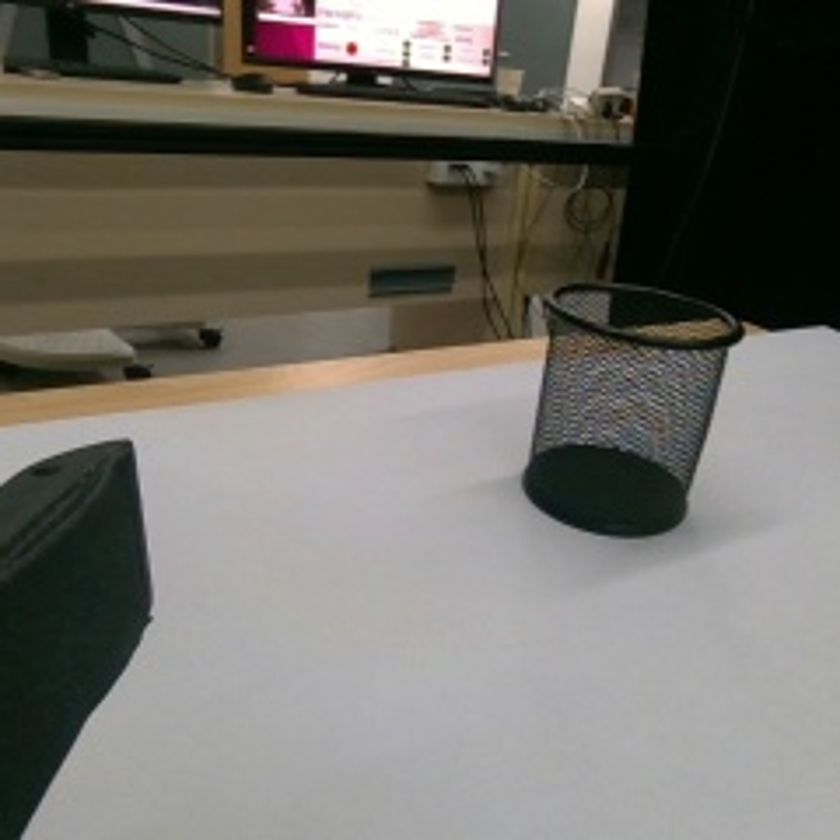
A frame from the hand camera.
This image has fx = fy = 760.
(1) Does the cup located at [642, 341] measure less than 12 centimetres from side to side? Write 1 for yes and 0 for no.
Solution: 1
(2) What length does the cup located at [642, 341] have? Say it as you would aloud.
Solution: twelve centimetres
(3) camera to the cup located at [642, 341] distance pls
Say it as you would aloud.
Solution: thirty-one centimetres
